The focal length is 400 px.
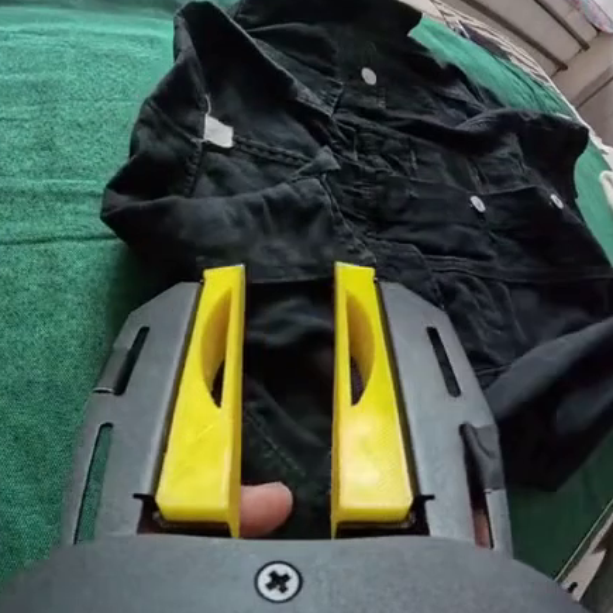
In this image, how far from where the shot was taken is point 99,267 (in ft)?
0.60

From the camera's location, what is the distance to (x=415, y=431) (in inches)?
2.99

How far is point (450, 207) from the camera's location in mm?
342

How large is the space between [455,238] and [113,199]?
0.27m

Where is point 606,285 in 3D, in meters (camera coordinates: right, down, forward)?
(0.349, -0.019, 0.386)

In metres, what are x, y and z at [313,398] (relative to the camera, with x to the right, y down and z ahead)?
(0.004, 0.046, 0.199)

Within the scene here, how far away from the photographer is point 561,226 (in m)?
0.37

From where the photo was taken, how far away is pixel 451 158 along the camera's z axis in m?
0.38

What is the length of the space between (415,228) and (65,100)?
0.896ft

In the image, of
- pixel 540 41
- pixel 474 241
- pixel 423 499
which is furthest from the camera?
pixel 540 41

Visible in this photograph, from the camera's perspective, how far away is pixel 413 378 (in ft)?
0.28

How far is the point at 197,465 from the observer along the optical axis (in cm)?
7.0

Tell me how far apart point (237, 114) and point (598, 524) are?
0.51 m

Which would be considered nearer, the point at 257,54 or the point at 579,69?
the point at 257,54

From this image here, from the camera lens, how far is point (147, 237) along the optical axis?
17.1 centimetres

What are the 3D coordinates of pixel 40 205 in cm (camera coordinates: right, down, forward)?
(-14.2, -5.2, 17.8)

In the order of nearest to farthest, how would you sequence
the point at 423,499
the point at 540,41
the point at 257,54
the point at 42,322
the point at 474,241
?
1. the point at 423,499
2. the point at 42,322
3. the point at 257,54
4. the point at 474,241
5. the point at 540,41

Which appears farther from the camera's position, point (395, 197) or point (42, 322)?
point (395, 197)

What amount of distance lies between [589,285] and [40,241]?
1.650 ft

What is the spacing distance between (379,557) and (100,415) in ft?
0.20

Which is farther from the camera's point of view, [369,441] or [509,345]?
[509,345]

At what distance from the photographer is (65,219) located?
182mm

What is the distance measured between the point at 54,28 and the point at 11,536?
1.124ft
